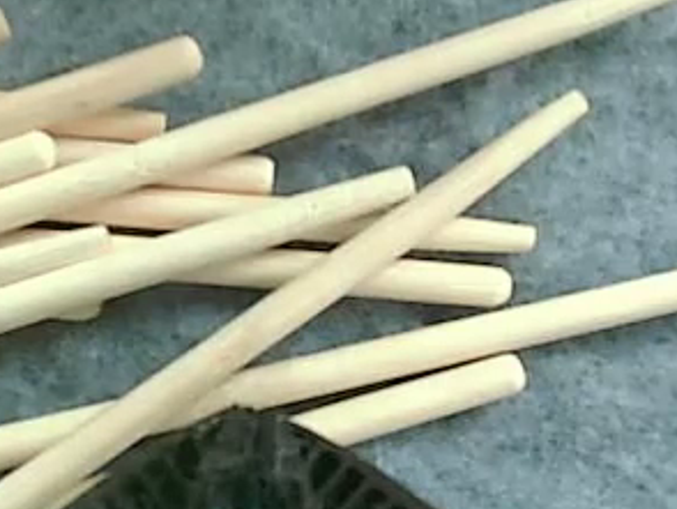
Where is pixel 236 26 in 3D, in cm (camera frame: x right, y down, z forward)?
(-1.5, -3.3, 14.9)

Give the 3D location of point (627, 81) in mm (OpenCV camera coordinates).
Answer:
(43, -26, 155)

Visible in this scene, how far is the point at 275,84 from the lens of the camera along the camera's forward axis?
0.149m

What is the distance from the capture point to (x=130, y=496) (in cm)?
10.4

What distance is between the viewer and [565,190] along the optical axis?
0.495 ft

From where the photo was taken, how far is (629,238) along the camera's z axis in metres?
0.151

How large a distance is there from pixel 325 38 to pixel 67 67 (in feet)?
0.121

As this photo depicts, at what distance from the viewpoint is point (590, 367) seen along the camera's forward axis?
0.147m

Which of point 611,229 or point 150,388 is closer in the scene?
point 150,388

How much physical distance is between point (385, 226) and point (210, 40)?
0.125 ft

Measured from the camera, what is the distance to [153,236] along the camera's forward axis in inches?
5.56

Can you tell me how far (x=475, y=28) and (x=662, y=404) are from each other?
0.060 m

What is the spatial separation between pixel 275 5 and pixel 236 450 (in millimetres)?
69

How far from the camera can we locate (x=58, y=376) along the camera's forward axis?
139mm

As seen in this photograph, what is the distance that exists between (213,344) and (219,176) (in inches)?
0.92

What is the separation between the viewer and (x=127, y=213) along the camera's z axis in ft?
0.450

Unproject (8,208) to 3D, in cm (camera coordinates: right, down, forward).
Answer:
(-4.2, -0.6, 13.1)

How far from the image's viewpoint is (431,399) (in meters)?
0.140
